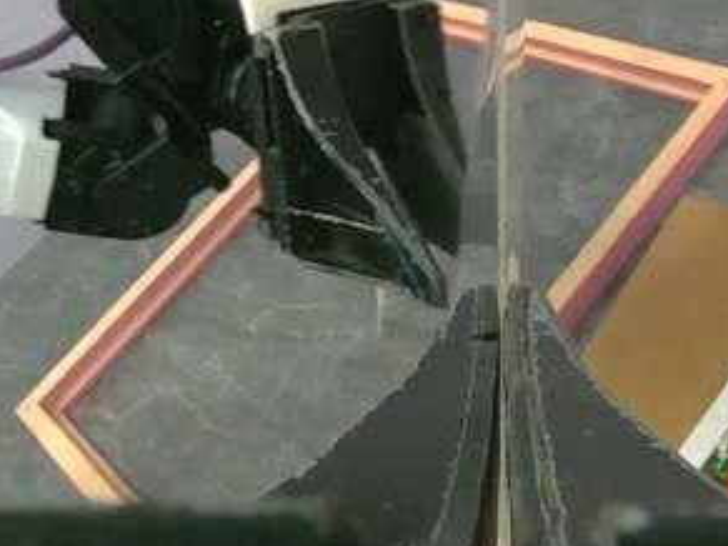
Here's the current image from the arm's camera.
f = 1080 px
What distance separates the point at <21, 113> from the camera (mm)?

about 507 mm

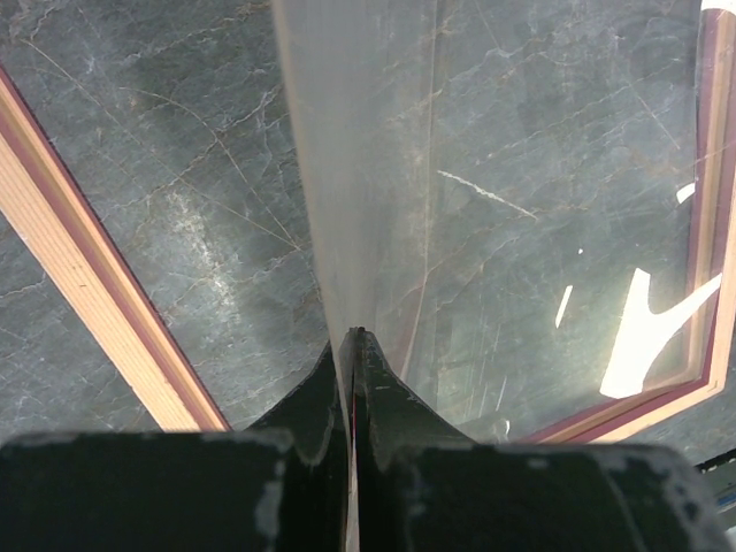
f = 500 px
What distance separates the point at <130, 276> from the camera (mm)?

about 215 mm

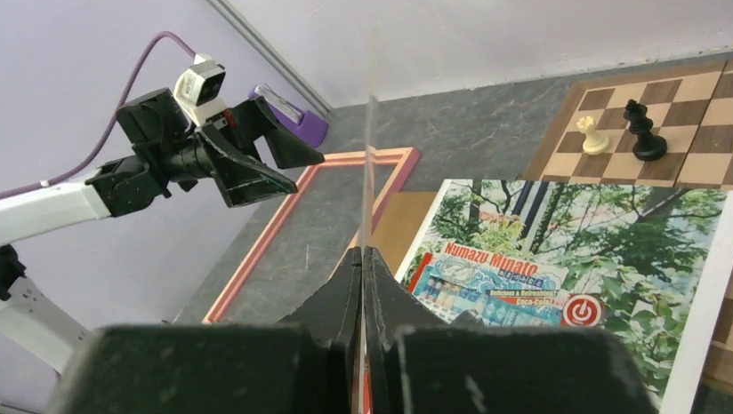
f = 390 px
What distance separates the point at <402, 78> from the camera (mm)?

about 796 mm

